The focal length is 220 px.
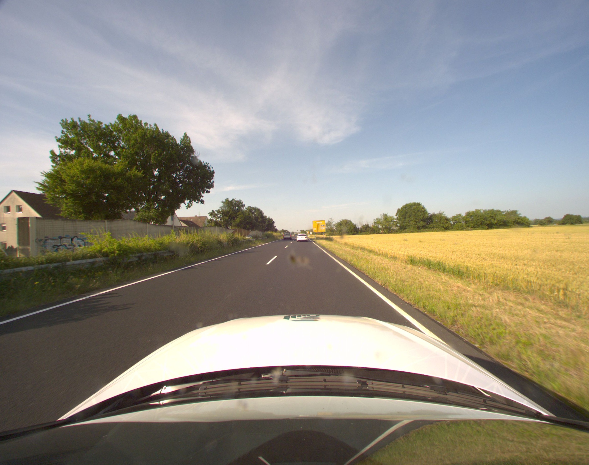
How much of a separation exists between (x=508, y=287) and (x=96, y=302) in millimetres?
12022

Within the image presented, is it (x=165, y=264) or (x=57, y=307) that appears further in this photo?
(x=165, y=264)

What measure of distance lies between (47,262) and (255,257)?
358 inches

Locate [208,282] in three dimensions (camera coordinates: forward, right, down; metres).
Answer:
(7.00, -2.88, 1.62)

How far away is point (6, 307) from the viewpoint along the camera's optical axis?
4765 millimetres

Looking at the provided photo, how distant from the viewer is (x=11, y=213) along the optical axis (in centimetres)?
3543

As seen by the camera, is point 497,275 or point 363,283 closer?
point 363,283

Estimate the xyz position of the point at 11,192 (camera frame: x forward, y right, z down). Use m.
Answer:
(35.35, -45.99, -6.14)

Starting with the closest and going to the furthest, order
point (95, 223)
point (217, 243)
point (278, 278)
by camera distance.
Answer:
point (278, 278) → point (217, 243) → point (95, 223)

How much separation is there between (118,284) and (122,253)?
2.02m

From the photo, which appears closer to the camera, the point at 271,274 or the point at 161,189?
the point at 271,274

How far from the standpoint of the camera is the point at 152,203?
35385 mm

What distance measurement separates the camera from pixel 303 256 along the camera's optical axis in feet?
47.1

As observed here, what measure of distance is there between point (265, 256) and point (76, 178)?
73.9 feet

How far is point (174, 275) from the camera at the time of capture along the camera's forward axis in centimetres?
829

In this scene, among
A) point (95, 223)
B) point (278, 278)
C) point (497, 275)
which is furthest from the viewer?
point (95, 223)

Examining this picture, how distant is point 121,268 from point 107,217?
24693 millimetres

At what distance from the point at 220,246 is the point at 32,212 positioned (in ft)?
128

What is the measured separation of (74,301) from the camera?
5.14 m

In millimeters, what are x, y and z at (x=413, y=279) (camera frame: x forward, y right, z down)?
(7000, 3662, 1515)

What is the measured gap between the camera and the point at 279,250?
64.7 ft

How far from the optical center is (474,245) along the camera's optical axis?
21.9m

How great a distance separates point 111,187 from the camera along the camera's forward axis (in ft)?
83.8
